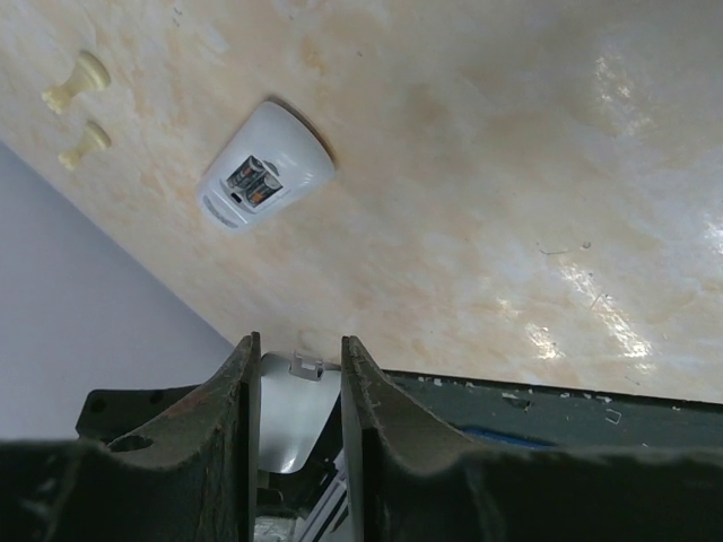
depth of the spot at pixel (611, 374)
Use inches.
9.3 inches.
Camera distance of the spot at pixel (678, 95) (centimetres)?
Around 12.8 centimetres.
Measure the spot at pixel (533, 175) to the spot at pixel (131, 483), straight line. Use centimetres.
It's about 16.0 centimetres.
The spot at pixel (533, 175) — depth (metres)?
Looks like 0.172 metres.
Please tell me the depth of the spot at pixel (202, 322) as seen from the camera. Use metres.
Somewhere near 0.761 metres.
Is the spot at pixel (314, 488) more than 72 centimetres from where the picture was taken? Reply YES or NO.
NO
